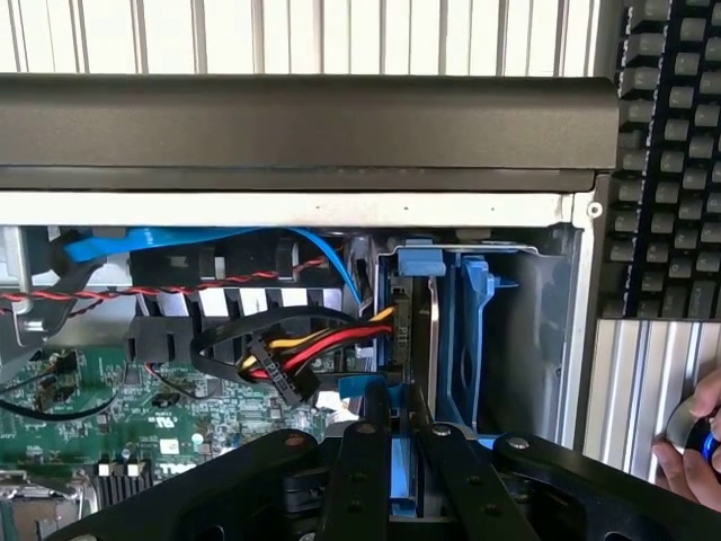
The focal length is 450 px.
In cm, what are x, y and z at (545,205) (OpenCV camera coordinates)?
(6.0, -2.3, 14.3)

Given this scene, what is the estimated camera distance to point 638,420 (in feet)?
1.141

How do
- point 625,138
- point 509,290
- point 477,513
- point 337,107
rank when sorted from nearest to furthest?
point 477,513, point 337,107, point 509,290, point 625,138

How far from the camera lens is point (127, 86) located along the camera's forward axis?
13.9 cm

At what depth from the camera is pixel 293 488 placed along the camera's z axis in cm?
9.3

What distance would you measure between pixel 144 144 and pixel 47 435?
29.3 cm

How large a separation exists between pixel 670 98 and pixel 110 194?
309 mm

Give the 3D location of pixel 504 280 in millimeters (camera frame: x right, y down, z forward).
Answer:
(65, 2, 200)

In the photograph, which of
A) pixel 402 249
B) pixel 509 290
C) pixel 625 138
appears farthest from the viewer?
pixel 625 138

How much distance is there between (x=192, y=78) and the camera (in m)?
0.141

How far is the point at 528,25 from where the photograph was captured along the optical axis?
0.300 metres

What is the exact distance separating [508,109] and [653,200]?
0.659ft

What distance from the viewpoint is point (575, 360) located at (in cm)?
15.7

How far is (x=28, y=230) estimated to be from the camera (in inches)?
6.06

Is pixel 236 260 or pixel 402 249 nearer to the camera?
pixel 402 249

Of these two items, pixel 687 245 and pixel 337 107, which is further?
pixel 687 245

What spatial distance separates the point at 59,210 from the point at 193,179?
4.6 centimetres

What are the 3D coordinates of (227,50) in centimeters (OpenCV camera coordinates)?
(-9.1, -15.4, 30.0)

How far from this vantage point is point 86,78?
0.460ft

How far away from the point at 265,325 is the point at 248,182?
87 millimetres

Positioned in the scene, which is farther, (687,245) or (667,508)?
(687,245)

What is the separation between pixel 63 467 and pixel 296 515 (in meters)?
0.324

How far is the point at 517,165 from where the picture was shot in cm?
14.0
